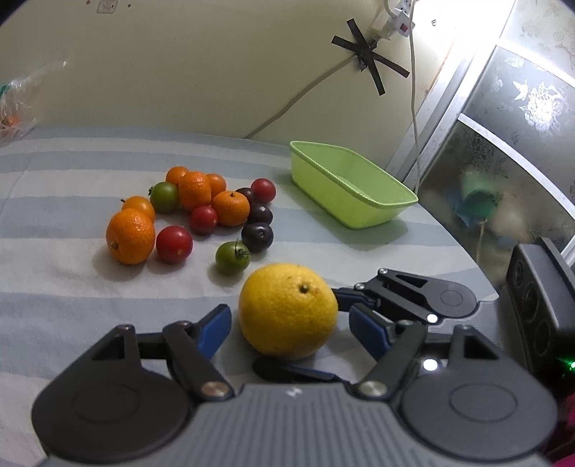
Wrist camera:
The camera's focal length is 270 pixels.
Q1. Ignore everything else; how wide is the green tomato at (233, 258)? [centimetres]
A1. 2.9 centimetres

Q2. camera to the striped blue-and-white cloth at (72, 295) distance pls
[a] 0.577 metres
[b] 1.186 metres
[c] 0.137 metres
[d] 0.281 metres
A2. c

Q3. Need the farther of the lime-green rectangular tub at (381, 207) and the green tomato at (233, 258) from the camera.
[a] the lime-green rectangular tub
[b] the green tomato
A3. a

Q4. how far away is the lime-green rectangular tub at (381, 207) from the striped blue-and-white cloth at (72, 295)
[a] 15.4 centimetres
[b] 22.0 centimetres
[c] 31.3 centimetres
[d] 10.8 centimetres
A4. c

